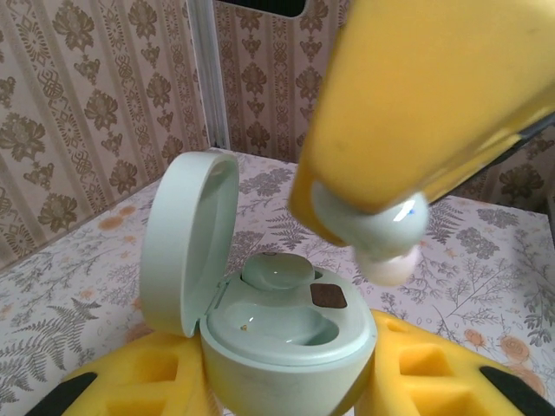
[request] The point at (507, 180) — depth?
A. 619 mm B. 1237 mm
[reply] A
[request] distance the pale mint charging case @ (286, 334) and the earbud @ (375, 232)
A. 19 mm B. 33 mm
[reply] B
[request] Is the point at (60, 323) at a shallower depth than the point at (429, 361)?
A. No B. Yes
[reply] A
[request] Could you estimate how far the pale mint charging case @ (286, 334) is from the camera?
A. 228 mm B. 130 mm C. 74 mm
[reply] C
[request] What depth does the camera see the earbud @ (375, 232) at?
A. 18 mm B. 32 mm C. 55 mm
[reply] C
